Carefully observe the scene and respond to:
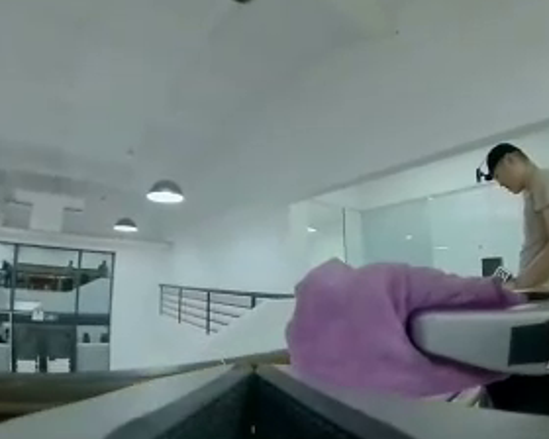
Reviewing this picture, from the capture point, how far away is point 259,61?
3167 millimetres

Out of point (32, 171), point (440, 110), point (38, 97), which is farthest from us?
point (32, 171)

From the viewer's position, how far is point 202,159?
17.362 ft

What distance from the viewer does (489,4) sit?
5.880ft

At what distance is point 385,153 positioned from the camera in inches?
101.29

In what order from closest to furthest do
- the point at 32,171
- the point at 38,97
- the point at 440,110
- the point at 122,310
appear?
the point at 440,110
the point at 38,97
the point at 32,171
the point at 122,310

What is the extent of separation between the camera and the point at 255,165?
4.108 meters

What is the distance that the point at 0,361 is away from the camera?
480.8cm

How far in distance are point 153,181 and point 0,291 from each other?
4680 mm

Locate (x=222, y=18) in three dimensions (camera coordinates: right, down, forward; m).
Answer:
(-0.486, -2.013, 2.572)

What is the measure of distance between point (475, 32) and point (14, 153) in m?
6.822

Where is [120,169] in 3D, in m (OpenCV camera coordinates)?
(-3.034, -1.002, 5.316)

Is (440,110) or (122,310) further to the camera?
(122,310)

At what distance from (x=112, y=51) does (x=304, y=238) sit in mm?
3373

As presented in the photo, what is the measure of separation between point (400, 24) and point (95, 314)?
27.253 ft

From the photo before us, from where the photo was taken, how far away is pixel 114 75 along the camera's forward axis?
10.209ft

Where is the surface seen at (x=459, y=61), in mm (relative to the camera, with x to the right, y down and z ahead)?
(1519, -1265, 2039)

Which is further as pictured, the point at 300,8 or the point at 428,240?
the point at 428,240

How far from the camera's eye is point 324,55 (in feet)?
10.199

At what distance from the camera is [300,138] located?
3.445 metres

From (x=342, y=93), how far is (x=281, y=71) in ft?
2.736

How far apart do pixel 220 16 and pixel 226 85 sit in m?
1.031

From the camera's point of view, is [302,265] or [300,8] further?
[302,265]
